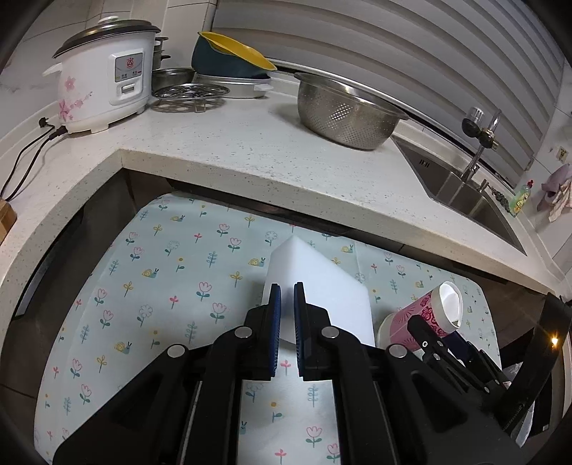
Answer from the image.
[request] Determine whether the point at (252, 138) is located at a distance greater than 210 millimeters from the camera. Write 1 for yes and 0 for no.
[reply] 1
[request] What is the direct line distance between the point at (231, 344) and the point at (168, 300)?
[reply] It's about 183 millimeters.
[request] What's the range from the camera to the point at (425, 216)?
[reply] Close to 312 millimeters.
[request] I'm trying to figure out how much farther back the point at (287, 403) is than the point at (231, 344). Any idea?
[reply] I'd say 93 millimeters.
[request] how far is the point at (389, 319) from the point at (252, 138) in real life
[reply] ~335 millimeters
